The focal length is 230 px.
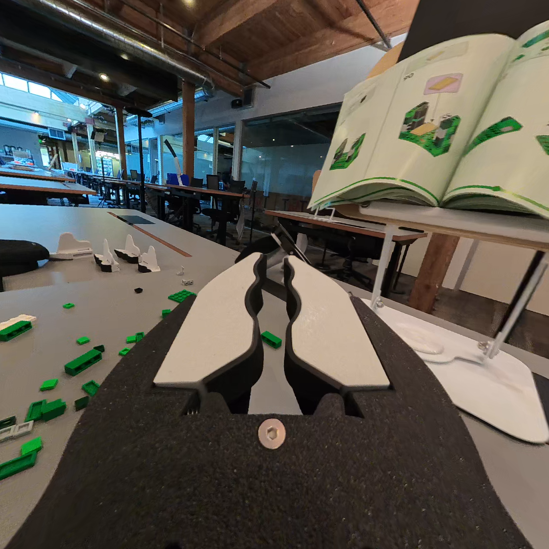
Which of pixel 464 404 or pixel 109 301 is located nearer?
pixel 464 404

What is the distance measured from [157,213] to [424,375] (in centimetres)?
525.3

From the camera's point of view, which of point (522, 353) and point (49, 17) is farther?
point (49, 17)

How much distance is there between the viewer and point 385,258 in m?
0.332

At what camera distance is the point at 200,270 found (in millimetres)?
460

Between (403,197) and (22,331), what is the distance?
417mm

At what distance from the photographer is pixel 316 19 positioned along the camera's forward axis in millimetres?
3448

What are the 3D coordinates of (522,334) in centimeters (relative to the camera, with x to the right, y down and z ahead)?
(220.9, 53.3, 204.9)

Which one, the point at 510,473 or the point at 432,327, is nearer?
the point at 510,473

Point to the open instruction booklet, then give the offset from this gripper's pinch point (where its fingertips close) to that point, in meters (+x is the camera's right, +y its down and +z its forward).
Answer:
(430,133), offset (0.152, -0.127, 0.080)

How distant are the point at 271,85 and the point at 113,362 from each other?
5.840 m

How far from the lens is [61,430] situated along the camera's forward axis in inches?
5.94

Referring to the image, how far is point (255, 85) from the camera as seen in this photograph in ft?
16.036

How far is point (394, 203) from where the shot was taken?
0.866 ft

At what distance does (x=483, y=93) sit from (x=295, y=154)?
5009mm

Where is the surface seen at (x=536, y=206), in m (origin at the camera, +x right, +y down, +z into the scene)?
(0.187, -0.049, 0.164)

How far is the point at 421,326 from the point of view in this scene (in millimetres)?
336

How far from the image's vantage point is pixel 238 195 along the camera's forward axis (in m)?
3.215
